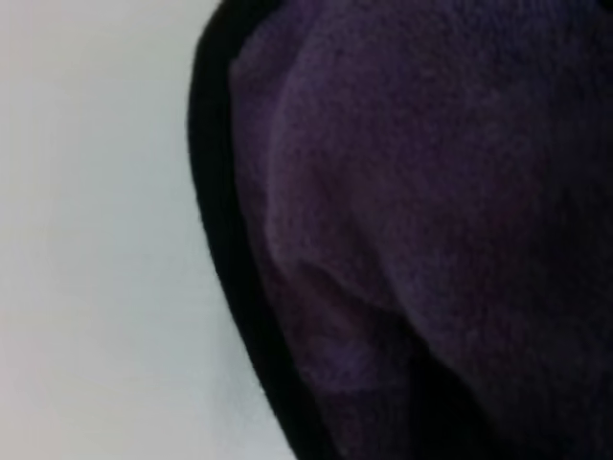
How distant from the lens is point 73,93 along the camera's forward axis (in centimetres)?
12.0

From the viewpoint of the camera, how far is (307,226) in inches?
4.63

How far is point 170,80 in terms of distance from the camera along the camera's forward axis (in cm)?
11.9

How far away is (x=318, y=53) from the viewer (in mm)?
115

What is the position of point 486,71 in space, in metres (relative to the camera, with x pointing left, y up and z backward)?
(-0.035, 0.031, -0.113)

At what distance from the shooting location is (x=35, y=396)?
0.137 m

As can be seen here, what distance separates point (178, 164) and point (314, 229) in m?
0.032

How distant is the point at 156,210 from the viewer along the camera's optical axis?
12.5 cm

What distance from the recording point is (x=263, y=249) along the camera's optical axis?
124 mm

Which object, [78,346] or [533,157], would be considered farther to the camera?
[78,346]

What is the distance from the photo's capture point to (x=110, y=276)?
0.129 m

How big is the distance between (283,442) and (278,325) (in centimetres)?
3.0

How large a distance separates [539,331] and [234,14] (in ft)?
0.276

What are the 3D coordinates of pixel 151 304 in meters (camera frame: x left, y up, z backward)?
(0.033, -0.015, -0.130)

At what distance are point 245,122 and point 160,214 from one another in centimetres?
2.7

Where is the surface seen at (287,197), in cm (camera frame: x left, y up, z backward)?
(0.3, 0.8, -11.8)

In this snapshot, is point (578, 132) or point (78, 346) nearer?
point (578, 132)

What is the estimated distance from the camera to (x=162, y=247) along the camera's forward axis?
5.00 inches

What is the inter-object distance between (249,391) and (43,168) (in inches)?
2.61

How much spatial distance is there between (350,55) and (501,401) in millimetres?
72
